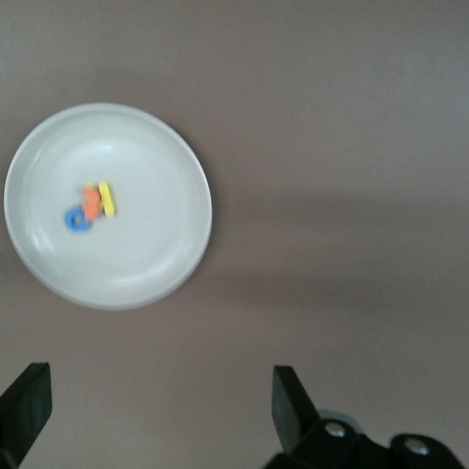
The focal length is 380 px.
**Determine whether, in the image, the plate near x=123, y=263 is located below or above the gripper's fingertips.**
In the image, the plate near x=123, y=263 is above the gripper's fingertips.

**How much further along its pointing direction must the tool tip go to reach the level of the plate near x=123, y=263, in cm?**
That'd be 23.6 cm.

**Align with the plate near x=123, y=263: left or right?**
left

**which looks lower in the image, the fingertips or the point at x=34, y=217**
In the image, the fingertips appear lower than the point at x=34, y=217.

